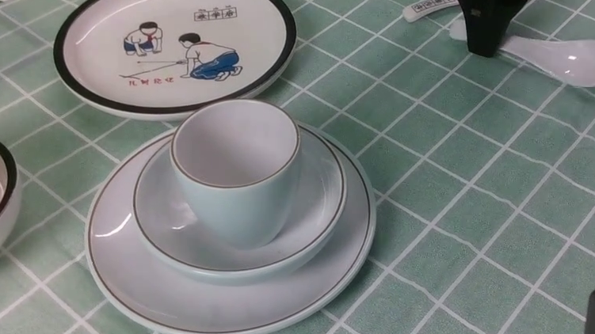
Compute the depth of the point at (109,237) in camera coordinates. 46.2 cm
Compute the depth of the point at (57,11) in camera coordinates. 65.9 cm
Compute the depth of the point at (405,114) in camera coordinates. 54.8 cm
Compute the depth of the point at (341,74) in camera coordinates. 58.4 cm
Compute the depth of the point at (417,92) in camera coordinates. 56.5 cm
Compute the depth of the point at (62,252) in camera coordinates. 47.4 cm
What distance is the point at (451,71) from the camera at? 58.1 cm
